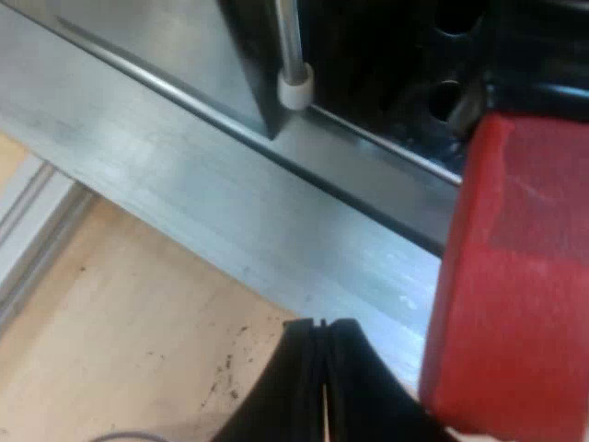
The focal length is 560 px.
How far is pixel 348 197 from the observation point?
9.18 inches

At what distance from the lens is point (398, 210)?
0.23 m

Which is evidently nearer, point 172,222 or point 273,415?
point 273,415

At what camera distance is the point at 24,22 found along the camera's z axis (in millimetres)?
259

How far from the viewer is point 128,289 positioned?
0.921 feet

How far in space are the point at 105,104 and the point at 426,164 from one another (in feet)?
0.46

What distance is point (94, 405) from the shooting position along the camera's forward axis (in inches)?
10.56

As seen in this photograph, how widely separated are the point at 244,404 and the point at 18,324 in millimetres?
235

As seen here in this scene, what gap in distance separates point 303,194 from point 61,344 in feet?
0.47

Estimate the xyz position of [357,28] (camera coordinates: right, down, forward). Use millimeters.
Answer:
(24, -89, 241)

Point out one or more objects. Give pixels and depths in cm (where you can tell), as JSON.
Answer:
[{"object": "dark handle", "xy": [543, 55]}, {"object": "espresso machine", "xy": [184, 46], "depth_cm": 20.9}, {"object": "thin steam wand", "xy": [288, 37], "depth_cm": 17.3}, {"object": "wooden tabletop", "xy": [138, 322], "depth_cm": 27.7}]

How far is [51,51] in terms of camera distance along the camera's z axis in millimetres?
255

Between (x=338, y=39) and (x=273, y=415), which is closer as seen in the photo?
(x=273, y=415)

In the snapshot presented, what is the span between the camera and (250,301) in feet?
0.91

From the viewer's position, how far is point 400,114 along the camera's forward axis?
0.23 m

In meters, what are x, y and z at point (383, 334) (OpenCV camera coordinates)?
(0.032, 0.039, 0.220)

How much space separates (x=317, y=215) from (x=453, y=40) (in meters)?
0.09
